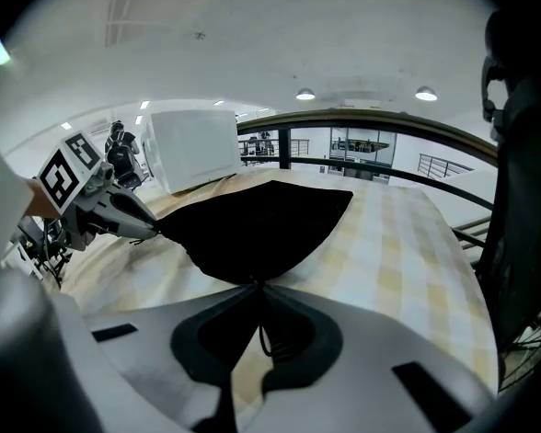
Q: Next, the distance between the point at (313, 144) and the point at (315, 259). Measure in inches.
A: My estimate is 291.1 in.
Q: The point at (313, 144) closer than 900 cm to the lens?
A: yes
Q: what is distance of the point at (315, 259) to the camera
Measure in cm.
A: The point at (315, 259) sits about 15.2 cm away.
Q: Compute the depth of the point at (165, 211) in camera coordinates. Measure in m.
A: It's about 0.285 m away.
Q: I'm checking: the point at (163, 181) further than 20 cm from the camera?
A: yes
